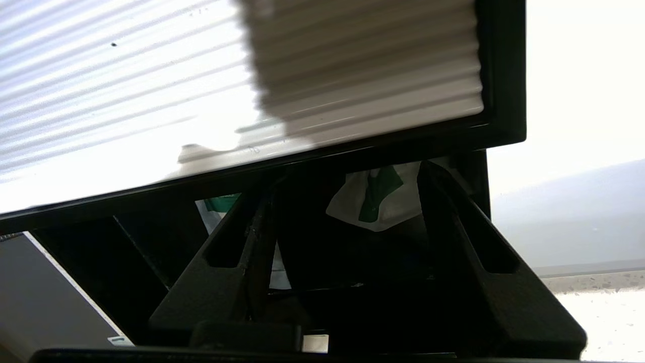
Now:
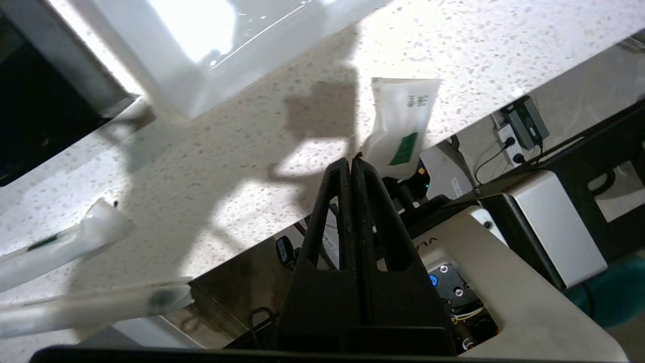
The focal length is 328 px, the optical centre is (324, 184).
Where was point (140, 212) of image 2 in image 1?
out of view
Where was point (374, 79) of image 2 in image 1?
out of view
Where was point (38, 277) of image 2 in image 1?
out of view
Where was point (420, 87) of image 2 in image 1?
out of view
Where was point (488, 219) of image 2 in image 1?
out of view
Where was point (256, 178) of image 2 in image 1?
out of view
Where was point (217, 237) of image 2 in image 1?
out of view
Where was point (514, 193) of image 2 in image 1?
out of view
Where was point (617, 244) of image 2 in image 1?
out of view
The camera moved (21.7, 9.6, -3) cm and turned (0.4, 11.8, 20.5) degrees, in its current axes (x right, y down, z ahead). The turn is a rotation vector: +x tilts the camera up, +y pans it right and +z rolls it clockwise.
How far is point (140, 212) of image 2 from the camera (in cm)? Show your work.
Match in image 1: out of view, so can't triangulate
Depth by eye ≈ 28.9 cm
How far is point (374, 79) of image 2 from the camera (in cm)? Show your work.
Match in image 1: out of view, so can't triangulate
Depth by eye ≈ 26.8 cm
